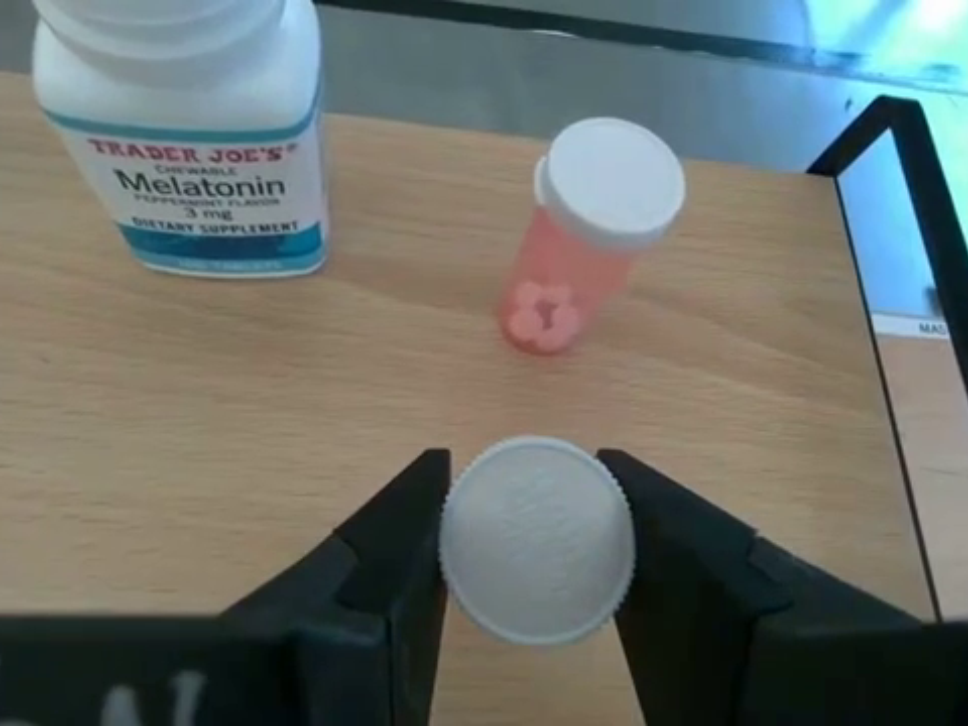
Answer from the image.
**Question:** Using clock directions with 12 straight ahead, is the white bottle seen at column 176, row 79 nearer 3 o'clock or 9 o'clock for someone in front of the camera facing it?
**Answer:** 3 o'clock

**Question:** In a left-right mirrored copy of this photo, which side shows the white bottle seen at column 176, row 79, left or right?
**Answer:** right

